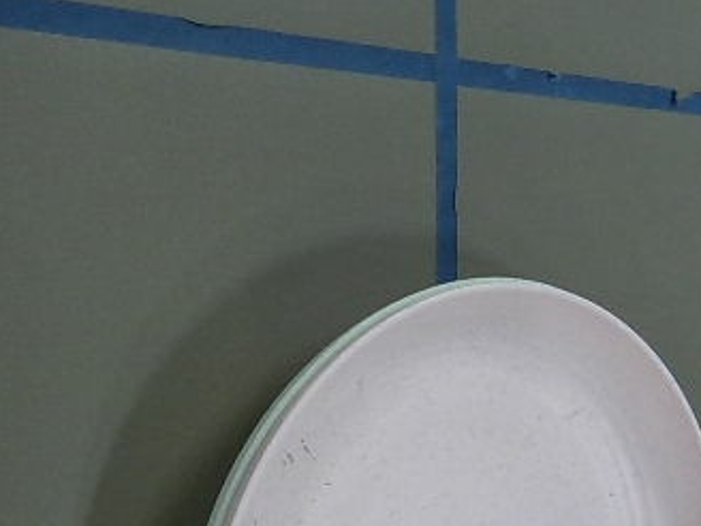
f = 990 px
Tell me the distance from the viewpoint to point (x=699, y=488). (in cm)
38.5
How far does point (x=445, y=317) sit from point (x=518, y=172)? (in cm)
8.4
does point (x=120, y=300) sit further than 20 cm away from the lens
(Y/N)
Y.
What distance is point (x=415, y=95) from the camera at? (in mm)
351
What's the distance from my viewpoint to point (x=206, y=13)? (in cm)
30.7
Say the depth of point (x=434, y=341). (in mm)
323
